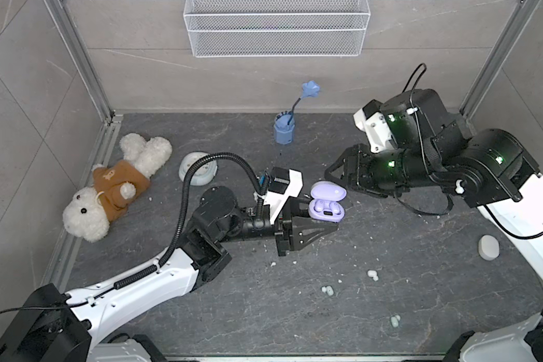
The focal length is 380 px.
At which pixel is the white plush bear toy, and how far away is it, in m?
(144, 157), 0.986 m
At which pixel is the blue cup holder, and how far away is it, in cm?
(285, 121), 108.8 cm
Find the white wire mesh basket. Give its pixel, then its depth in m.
(265, 27), 0.898 m
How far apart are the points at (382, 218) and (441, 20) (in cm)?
55.7
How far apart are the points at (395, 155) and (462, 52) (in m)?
0.758
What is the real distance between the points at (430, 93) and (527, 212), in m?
0.165
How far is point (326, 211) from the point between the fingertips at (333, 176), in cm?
6.2
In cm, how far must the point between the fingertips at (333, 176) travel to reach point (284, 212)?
10.7
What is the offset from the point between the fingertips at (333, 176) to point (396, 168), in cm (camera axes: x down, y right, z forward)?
-2.1, 6.3, -12.9
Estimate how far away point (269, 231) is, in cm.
61.9
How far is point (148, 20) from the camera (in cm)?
101.4
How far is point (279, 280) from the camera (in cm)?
88.5
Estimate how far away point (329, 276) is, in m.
0.892
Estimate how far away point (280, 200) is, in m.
0.586
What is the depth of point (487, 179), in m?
0.404
